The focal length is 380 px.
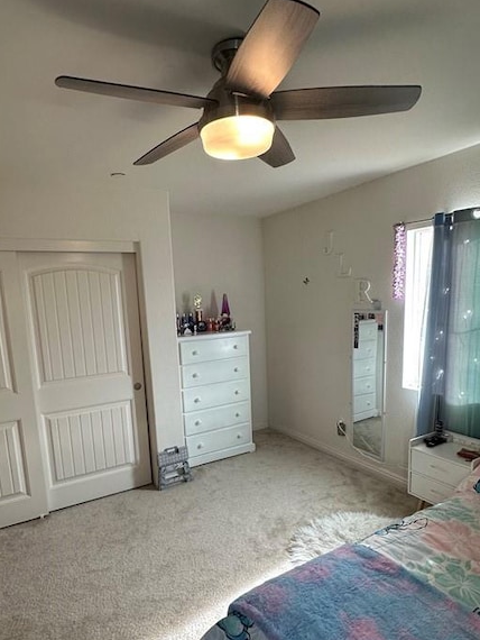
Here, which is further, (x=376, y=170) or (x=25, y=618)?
(x=376, y=170)

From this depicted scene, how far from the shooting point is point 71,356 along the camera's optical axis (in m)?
2.73

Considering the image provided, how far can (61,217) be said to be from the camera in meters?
2.63

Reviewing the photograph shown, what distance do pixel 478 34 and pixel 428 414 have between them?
84.0 inches

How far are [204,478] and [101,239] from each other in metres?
2.12

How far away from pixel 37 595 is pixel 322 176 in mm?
3247

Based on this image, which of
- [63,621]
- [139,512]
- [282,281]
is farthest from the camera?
[282,281]

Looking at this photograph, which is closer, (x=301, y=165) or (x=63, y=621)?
(x=63, y=621)

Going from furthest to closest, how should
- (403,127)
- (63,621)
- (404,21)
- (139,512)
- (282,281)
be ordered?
(282,281)
(139,512)
(403,127)
(63,621)
(404,21)

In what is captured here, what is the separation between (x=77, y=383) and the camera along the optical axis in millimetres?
2744

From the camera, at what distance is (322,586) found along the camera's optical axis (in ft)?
3.91

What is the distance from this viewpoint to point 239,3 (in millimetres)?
1223

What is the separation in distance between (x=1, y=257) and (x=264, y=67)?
7.01ft

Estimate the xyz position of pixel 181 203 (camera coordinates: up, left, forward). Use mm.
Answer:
(1008, 548, 3462)

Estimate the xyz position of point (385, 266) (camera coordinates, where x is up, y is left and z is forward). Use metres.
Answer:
(0.38, -1.11, 3.08)

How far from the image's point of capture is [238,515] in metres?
2.56

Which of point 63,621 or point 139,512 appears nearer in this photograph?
point 63,621

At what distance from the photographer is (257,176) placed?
2808 mm

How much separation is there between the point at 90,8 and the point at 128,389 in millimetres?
2376

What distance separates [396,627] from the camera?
1047mm

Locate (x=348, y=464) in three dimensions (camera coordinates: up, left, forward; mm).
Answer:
(-1333, -966, 3380)

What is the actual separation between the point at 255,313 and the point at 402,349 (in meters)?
1.75

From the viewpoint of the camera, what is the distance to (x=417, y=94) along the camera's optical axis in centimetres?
130
